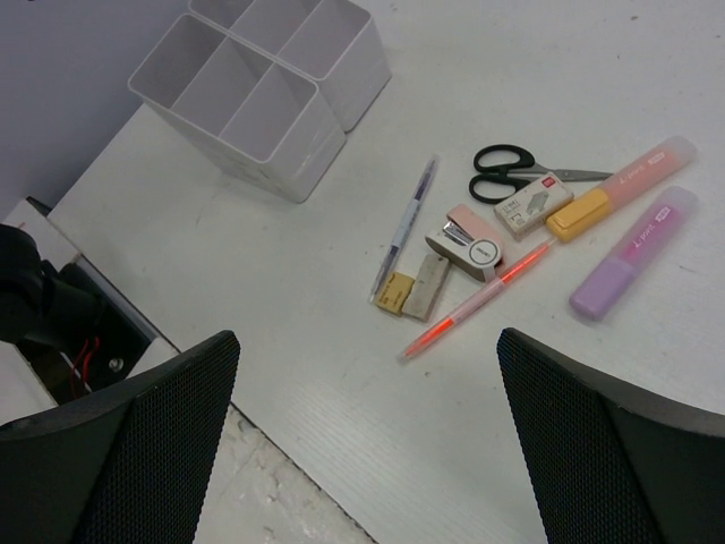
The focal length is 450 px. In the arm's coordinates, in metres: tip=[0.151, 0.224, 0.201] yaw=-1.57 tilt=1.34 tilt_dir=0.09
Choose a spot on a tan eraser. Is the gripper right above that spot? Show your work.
Tan eraser: pixel (397, 289)
Spot straight below the gripper: (470, 416)
Offset right in the image ≈ -0.048 m
Offset up in the image ≈ 0.101 m
Image right, in the arm's axes = (cos(yaw), sin(yaw)) = (cos(-1.57), sin(-1.57)) = (0.001, -1.000)
Image up, in the arm's axes = (-sin(yaw), cos(yaw)) = (1.000, 0.001)
Move = offset right · image right + offset up · image up = -0.048 · (0.001, -1.000) + 0.101 · (1.000, 0.001) = (0.101, 0.048) m
Goal = tip + move = (0.151, 0.224) + (0.101, 0.048) = (0.252, 0.272) m
Length of the move = √(0.101² + 0.048²) = 0.112 m
Lined up (within 0.02 m)? 0.112 ≥ 0.02, so no
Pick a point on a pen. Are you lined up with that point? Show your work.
Pen: pixel (414, 206)
Spot straight below the gripper: (470, 416)
Offset right in the image ≈ -0.032 m
Offset up in the image ≈ 0.181 m
Image right, in the arm's axes = (cos(yaw), sin(yaw)) = (cos(-1.57), sin(-1.57)) = (0.001, -1.000)
Image up, in the arm's axes = (-sin(yaw), cos(yaw)) = (1.000, 0.001)
Move = offset right · image right + offset up · image up = -0.032 · (0.001, -1.000) + 0.181 · (1.000, 0.001) = (0.181, 0.032) m
Goal = tip + move = (0.151, 0.224) + (0.181, 0.032) = (0.332, 0.256) m
Length of the move = √(0.181² + 0.032²) = 0.184 m
Lined up (within 0.02 m)? 0.184 ≥ 0.02, so no
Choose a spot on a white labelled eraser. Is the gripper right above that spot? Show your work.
White labelled eraser: pixel (525, 210)
Spot straight below the gripper: (470, 416)
Offset right in the image ≈ 0.059 m
Offset up in the image ≈ 0.150 m
Image right, in the arm's axes = (cos(yaw), sin(yaw)) = (cos(-1.57), sin(-1.57)) = (0.001, -1.000)
Image up, in the arm's axes = (-sin(yaw), cos(yaw)) = (1.000, 0.001)
Move = offset right · image right + offset up · image up = 0.059 · (0.001, -1.000) + 0.150 · (1.000, 0.001) = (0.150, -0.059) m
Goal = tip + move = (0.151, 0.224) + (0.150, -0.059) = (0.301, 0.165) m
Length of the move = √(0.150² + (-0.059)²) = 0.161 m
Lined up (within 0.02 m)? 0.161 ≥ 0.02, so no
